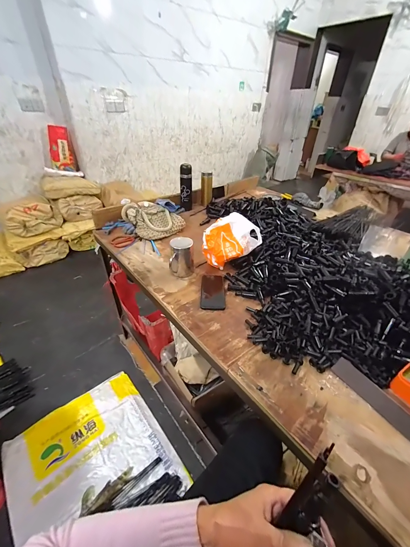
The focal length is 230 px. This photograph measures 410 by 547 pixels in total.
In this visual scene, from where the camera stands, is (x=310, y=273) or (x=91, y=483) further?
(x=91, y=483)

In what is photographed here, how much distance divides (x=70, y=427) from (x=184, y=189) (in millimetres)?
1231

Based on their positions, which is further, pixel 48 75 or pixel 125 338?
pixel 48 75

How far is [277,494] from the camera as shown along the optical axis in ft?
0.96

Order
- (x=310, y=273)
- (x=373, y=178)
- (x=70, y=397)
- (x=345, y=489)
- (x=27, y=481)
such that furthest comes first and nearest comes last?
(x=373, y=178) > (x=70, y=397) > (x=27, y=481) > (x=310, y=273) > (x=345, y=489)

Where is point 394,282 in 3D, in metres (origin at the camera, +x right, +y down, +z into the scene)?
(0.536, 0.024, 0.661)

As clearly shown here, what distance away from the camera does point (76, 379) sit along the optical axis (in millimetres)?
1263

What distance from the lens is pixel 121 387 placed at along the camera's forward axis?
1.19m

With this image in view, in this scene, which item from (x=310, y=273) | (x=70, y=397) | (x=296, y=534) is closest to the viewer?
(x=296, y=534)

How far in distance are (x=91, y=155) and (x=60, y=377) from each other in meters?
1.89

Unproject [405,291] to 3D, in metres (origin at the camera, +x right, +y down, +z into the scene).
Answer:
(0.542, 0.049, 0.634)

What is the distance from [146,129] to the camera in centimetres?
225.1

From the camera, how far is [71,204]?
1.95 metres

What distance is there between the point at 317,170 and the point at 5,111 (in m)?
2.65

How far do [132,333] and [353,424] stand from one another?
3.854 feet

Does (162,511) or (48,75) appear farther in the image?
(48,75)

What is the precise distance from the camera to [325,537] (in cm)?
24.8

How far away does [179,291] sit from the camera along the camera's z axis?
75.0 cm

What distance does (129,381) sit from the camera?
121.7 cm

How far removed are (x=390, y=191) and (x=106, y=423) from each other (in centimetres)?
236.1

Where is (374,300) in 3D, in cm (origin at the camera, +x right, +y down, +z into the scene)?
(45.8, 7.3, 63.1)

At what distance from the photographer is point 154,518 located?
12.10 inches

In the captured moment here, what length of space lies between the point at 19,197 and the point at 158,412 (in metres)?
2.20
